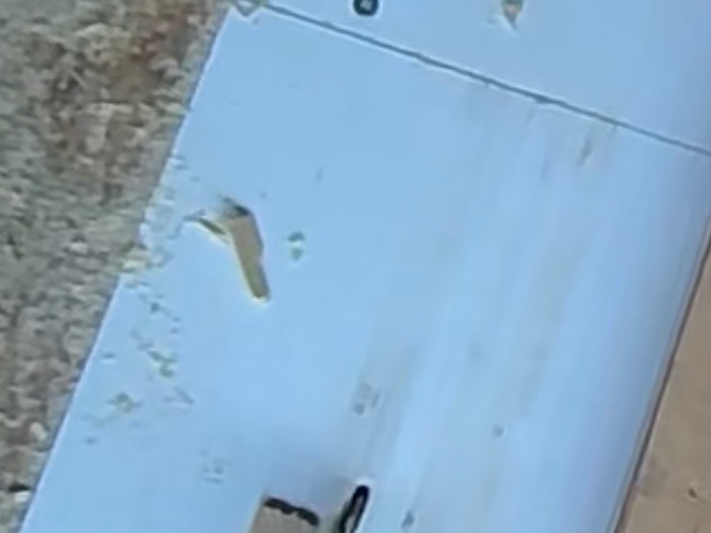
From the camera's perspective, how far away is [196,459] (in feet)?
1.329

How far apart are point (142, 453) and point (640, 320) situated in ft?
0.496

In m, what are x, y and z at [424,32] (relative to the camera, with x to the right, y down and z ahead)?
(0.021, -0.072, 0.427)

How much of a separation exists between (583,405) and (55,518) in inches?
6.18

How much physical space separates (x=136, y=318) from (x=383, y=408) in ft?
0.257

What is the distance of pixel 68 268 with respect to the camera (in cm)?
42.0

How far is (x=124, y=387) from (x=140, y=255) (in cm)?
4.0

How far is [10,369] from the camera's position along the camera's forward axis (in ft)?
1.365

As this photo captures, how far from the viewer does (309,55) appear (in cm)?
42.7

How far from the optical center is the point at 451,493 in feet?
1.302

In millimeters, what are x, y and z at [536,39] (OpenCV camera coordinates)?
(56, -70, 423)

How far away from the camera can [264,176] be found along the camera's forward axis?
0.421 meters

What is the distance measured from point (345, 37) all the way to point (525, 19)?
0.056 metres

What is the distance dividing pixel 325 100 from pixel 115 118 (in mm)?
64

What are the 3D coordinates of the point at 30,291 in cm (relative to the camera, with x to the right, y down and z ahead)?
(-9.6, 0.8, 42.0)

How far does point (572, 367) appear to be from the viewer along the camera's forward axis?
40.0 centimetres

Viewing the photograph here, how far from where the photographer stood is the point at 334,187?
41.8cm

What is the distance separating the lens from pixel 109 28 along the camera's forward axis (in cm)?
43.4
